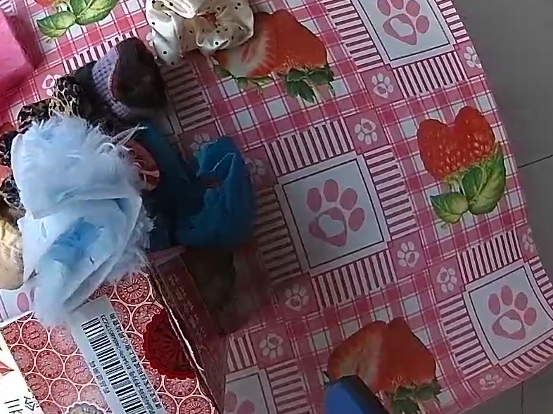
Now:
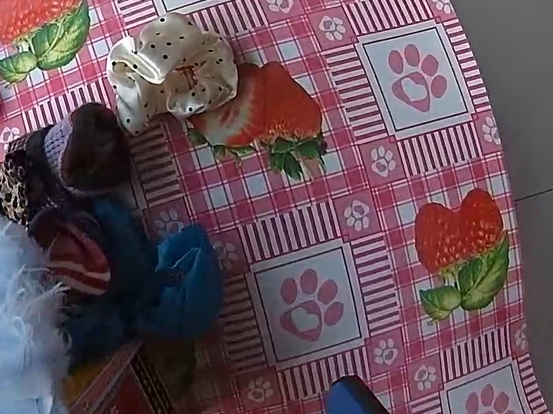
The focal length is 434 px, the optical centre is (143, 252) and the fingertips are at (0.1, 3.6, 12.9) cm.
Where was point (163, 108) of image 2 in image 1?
[193, 45]
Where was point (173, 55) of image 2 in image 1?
out of view
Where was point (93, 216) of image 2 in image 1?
[139, 130]
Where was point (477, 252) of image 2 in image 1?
[475, 161]
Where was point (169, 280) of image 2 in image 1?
[210, 183]
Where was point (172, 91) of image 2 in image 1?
[200, 31]
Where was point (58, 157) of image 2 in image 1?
[106, 80]
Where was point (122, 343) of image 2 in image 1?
[169, 246]
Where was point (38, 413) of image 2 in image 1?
[125, 218]
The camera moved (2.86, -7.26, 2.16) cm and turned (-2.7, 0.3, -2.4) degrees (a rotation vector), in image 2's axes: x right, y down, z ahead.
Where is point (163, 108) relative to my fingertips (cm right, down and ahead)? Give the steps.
Same point in image 1: (193, 45)
Lens distortion: too large to triangulate
Depth ≈ 25.4 cm
Right of the camera ≈ 1.2 cm
Down from the camera ≈ -8.7 cm
Offset = (right, down, depth) - fingertips = (1.2, -8.7, 25.4) - (0.1, 3.6, 12.9) = (1.1, -12.3, 12.5) cm
Between the fingers? no
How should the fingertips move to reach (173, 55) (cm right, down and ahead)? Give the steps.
Same point in image 1: out of view, so can't triangulate
Depth ≈ 21.9 cm
Right of the camera ≈ 1.6 cm
Down from the camera ≈ -10.7 cm
Offset = (right, down, depth) - fingertips = (1.6, -10.7, 21.9) - (0.1, 3.6, 12.9) = (1.5, -14.3, 9.0) cm
Between the fingers? no
